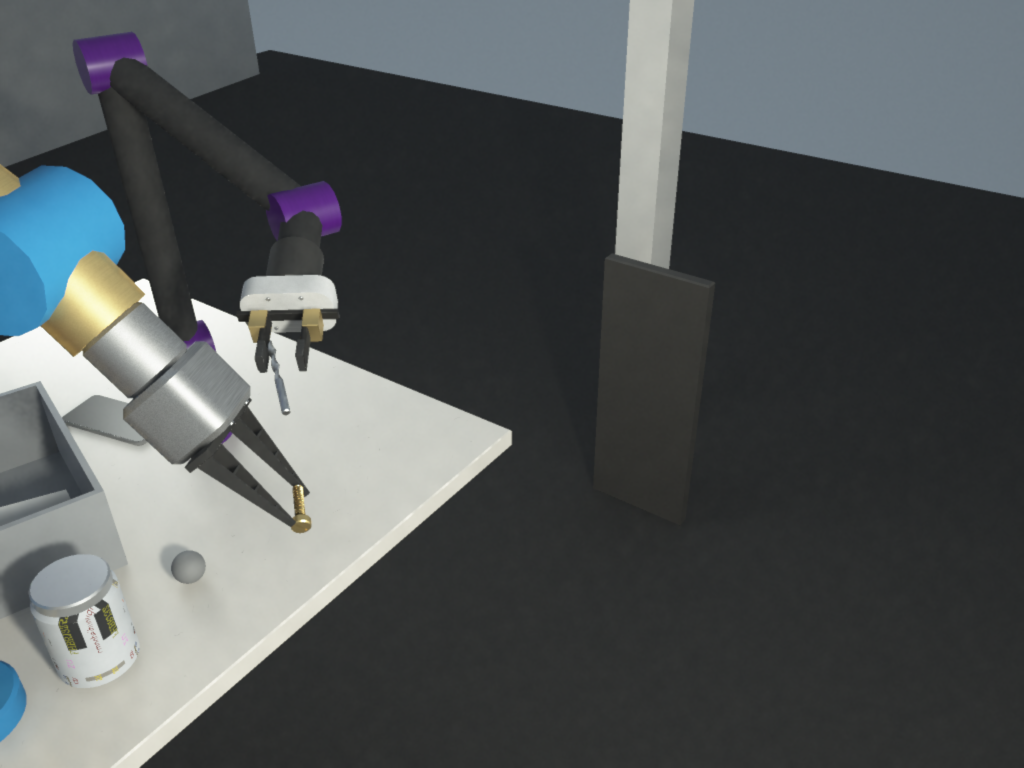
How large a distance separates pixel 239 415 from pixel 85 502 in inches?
20.36

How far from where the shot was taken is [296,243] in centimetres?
99.7

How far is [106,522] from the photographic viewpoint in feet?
3.635

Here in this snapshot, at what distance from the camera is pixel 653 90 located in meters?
2.227

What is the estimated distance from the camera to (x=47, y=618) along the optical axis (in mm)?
936

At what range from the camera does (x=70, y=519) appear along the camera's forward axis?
107.7 cm

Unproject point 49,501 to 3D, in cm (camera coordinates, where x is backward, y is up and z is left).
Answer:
(-115.6, -14.8, 58.4)

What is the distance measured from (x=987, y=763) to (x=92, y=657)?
5.710 feet

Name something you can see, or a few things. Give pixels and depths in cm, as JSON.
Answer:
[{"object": "jar", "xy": [84, 620], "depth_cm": 94.1}, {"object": "bolt", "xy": [299, 510], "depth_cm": 68.3}]

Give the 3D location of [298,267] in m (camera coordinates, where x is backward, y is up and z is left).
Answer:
(-0.975, 0.124, 0.227)

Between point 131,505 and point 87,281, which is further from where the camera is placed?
point 131,505

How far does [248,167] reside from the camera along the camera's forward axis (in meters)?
1.055

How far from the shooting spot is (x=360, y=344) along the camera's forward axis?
326.8cm

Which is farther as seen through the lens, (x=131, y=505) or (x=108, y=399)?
(x=108, y=399)

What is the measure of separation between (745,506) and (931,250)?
197.1 cm

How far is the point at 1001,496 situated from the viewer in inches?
100.40

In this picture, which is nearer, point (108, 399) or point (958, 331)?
point (108, 399)

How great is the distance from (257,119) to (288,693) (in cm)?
422.6
